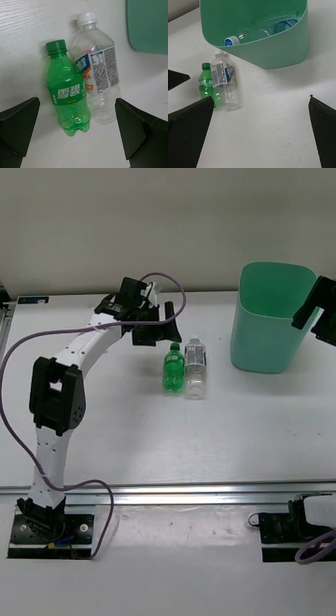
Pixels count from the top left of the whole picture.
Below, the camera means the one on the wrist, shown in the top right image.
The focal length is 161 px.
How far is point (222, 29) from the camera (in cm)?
36.6
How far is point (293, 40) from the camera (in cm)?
31.3
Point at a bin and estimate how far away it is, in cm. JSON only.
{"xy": [271, 55], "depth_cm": 36.7}
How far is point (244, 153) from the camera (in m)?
0.520
